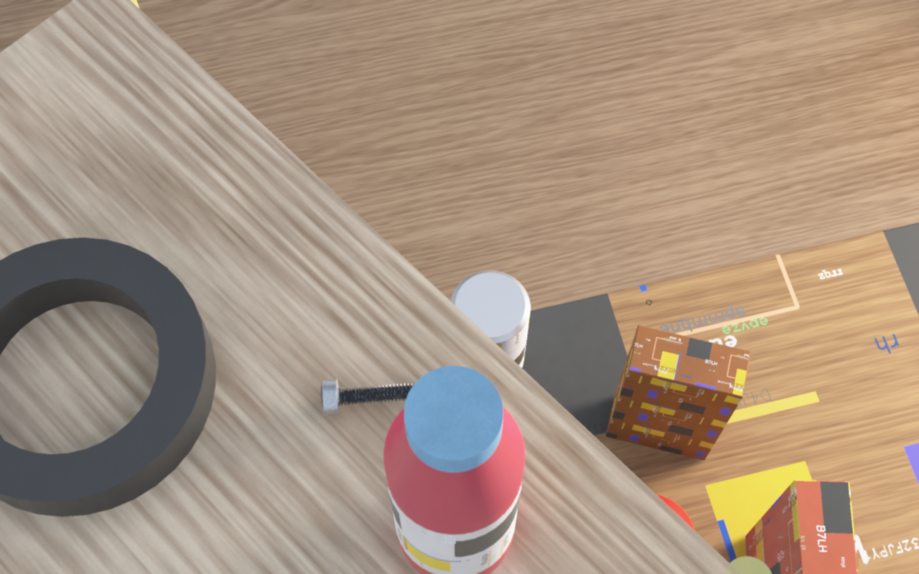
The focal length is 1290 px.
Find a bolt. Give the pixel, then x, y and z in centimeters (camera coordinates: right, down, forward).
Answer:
(356, 395), at (-4.2, 4.5, 53.2)

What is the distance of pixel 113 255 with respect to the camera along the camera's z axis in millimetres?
543

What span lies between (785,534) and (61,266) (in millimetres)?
621

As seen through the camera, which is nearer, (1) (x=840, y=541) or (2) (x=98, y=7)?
(2) (x=98, y=7)

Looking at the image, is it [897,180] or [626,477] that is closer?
[626,477]

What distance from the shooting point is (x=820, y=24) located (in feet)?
6.862

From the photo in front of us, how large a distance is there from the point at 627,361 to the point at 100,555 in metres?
0.607

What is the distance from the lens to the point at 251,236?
1.881 feet

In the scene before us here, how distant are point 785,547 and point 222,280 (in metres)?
0.566

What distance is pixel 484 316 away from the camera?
1058 mm

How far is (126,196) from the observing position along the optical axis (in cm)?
58.1

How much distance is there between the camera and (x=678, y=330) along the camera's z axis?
46.63 inches

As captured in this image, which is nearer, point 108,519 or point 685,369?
point 108,519

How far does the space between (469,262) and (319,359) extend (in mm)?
1372

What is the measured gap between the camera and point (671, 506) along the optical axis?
1050 millimetres

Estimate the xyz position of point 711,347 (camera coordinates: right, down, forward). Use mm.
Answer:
(195, 47, 995)

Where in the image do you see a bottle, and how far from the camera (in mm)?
(454, 473), 399 mm

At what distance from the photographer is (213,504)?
52.4cm

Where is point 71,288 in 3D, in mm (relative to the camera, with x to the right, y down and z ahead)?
(-164, 0, 547)
